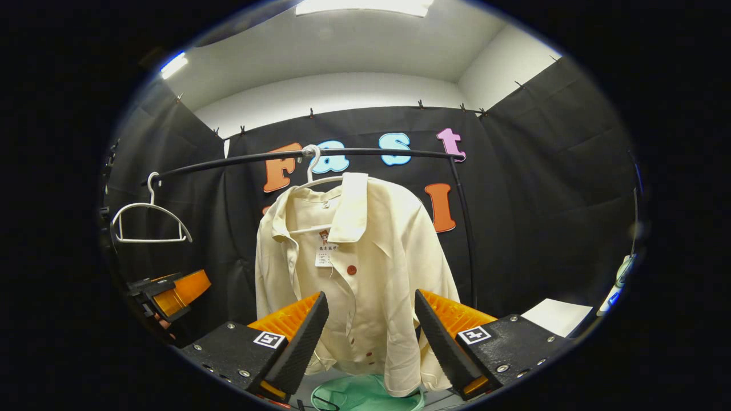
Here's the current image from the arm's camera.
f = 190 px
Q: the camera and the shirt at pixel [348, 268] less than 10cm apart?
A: No.
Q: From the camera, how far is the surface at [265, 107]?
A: About 134cm.
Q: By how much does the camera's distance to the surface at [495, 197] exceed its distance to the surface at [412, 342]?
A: About 78cm.
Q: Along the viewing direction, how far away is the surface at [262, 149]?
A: About 101cm.
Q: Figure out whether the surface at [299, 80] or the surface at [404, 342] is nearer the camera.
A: The surface at [404, 342].
